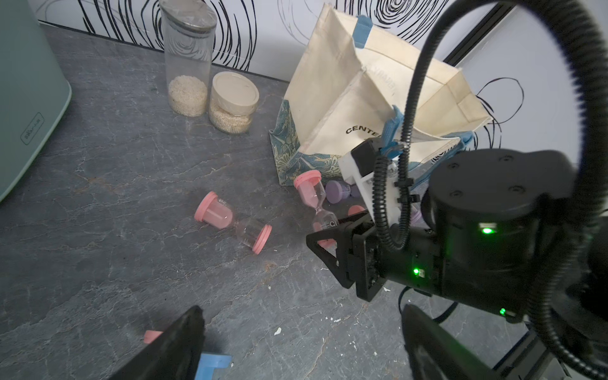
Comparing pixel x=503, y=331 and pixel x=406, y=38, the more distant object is pixel x=406, y=38.
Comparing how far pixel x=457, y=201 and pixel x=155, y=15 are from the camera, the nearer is pixel x=457, y=201.
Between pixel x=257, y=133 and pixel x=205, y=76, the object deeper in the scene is pixel x=257, y=133.
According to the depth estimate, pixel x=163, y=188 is thirty-one centimetres from the camera.
